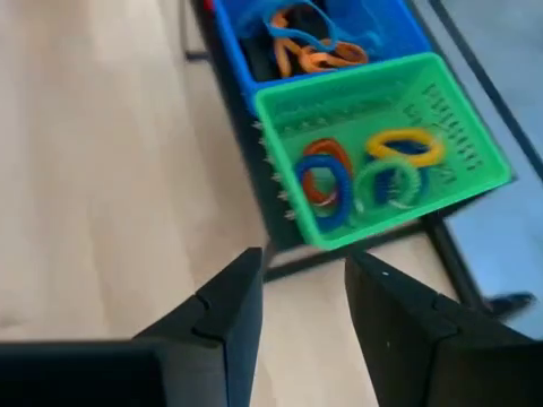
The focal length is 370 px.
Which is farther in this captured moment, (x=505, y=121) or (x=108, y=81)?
(x=505, y=121)

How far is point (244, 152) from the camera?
0.292 metres

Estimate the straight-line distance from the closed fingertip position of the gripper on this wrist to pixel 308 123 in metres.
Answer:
0.198

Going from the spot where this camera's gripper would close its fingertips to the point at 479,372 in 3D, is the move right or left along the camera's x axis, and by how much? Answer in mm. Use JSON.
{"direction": "right", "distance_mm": 17}

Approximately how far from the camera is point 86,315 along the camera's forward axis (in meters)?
0.368

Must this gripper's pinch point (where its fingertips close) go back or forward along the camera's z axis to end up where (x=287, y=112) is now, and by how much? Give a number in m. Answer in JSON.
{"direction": "forward", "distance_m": 0.159}

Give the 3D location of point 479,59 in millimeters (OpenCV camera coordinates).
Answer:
(1032, -717, 1799)

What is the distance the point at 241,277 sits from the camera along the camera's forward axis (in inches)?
3.21

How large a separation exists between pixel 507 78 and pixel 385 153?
1.939m

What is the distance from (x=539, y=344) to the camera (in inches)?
1.63

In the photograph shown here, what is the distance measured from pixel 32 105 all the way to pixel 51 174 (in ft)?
0.317

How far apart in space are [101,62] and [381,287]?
50.7cm

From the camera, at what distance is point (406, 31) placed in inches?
11.69

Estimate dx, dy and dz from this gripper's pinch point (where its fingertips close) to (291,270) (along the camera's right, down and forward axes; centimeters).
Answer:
(1.1, 5.8, 30.8)

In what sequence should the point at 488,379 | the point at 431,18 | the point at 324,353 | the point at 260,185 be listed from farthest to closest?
1. the point at 431,18
2. the point at 324,353
3. the point at 260,185
4. the point at 488,379

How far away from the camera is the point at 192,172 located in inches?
17.41

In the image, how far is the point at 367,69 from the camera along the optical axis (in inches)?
10.30

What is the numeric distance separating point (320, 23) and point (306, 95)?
0.088m

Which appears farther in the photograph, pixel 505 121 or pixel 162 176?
pixel 505 121

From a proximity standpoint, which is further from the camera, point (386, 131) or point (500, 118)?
point (500, 118)

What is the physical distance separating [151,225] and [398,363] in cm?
37.4

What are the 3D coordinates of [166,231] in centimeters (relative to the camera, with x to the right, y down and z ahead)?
(-11.7, 3.1, 41.2)

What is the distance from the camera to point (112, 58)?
481 millimetres

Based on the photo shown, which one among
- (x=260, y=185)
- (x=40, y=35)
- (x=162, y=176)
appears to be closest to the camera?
(x=260, y=185)

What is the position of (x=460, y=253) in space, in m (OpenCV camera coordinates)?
(0.233, 0.062, 0.447)

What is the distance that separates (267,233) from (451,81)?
0.179 meters

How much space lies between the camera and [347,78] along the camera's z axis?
10.22 inches
